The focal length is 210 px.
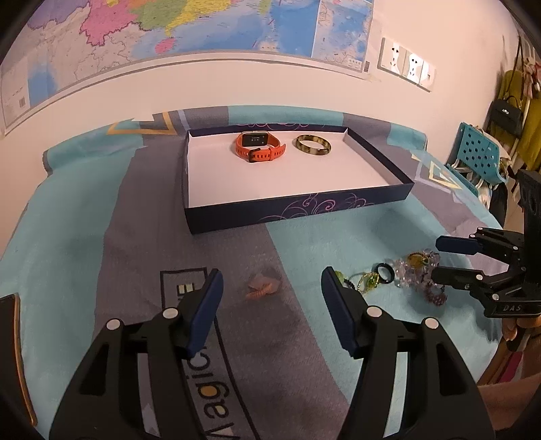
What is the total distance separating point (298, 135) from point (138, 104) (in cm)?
30.9

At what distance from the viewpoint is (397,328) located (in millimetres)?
61

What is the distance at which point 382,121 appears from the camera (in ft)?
1.49

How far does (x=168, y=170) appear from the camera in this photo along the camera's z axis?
0.25m

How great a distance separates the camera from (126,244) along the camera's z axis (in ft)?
0.53

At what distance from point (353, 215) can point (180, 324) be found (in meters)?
0.21

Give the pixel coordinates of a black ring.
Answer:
(385, 272)

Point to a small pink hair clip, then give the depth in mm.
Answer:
(264, 286), 156 mm

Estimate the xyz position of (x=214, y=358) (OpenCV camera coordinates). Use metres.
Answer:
(-0.037, 0.092, 0.111)

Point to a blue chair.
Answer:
(477,152)

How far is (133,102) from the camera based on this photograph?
27.8cm

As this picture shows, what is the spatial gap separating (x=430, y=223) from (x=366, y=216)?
0.12 meters

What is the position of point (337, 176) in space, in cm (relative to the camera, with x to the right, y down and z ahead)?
(9.3, -6.1, 28.1)

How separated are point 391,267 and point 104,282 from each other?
26.5 centimetres

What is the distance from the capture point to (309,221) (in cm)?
21.4

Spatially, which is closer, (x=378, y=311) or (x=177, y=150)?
(x=378, y=311)

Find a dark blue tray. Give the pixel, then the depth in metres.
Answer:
(298, 211), 0.207 metres

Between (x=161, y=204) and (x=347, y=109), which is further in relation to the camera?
(x=347, y=109)

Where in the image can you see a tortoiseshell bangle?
(313, 144)

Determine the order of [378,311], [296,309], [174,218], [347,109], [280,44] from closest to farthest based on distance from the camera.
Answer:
[378,311] → [296,309] → [174,218] → [280,44] → [347,109]

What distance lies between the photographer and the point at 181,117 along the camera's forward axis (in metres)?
0.32

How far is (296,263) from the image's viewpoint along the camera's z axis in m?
0.17

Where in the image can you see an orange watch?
[259, 146]
